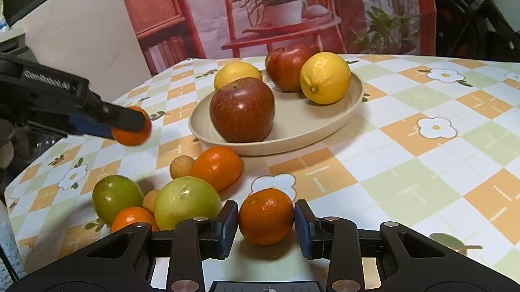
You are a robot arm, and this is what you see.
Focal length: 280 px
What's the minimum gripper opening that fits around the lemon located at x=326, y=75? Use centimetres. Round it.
Something like 5 cm.
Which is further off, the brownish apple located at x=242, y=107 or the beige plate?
The beige plate is deeper.
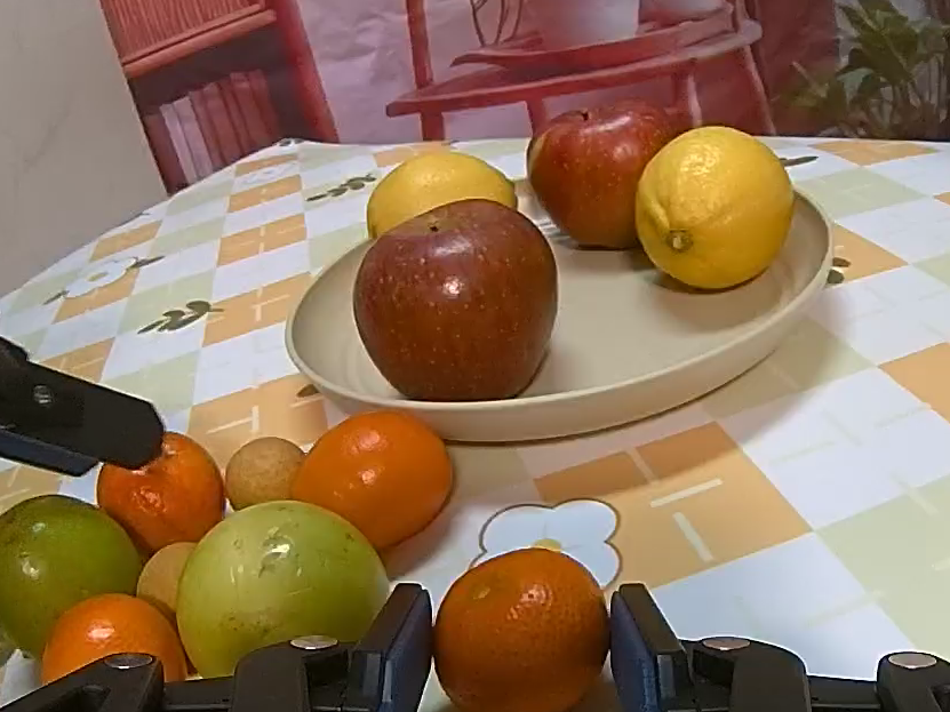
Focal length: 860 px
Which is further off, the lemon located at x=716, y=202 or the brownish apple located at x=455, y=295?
The lemon is deeper.
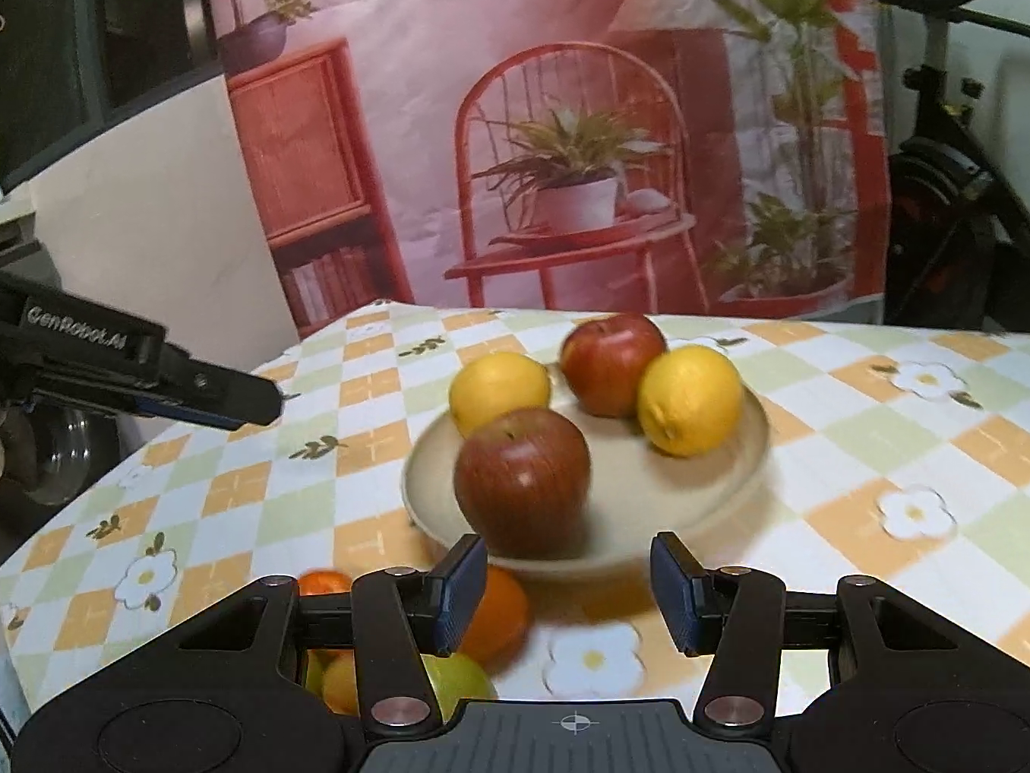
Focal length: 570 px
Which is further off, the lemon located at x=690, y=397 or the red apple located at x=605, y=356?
The red apple is deeper.
